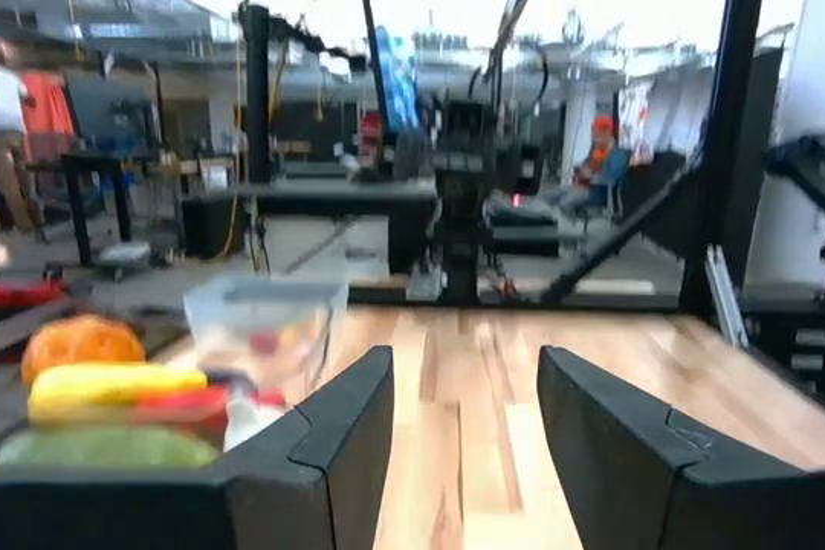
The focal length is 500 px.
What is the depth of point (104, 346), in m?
0.417
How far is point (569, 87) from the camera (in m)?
4.769
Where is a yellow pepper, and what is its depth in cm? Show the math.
Position in the image: (87, 390)
Edges: (117, 364), (117, 419)
Size in pixels = 419 - 364 = 55 px
Actual size ≈ 4.4 cm
Depth = focal length × actual size / size in pixels = 500 × 4.4 / 55 = 40.0 cm
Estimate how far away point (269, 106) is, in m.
1.141
